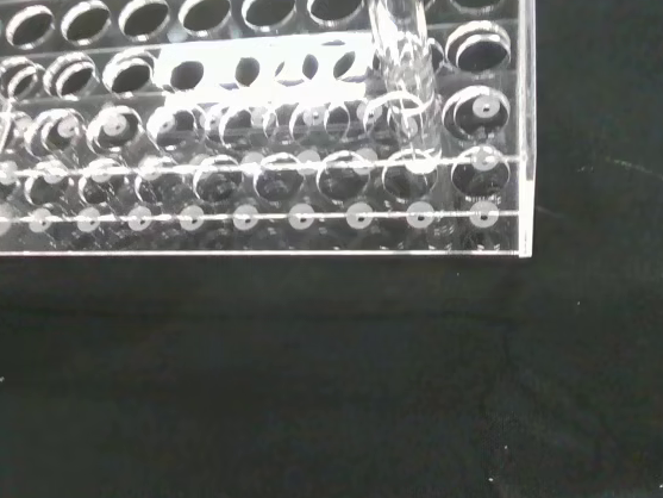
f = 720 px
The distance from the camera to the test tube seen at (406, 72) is 0.229 m.
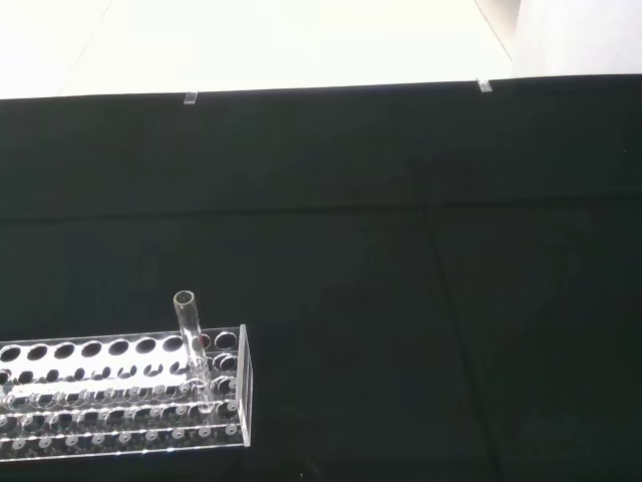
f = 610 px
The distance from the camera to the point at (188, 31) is 2.647 m.
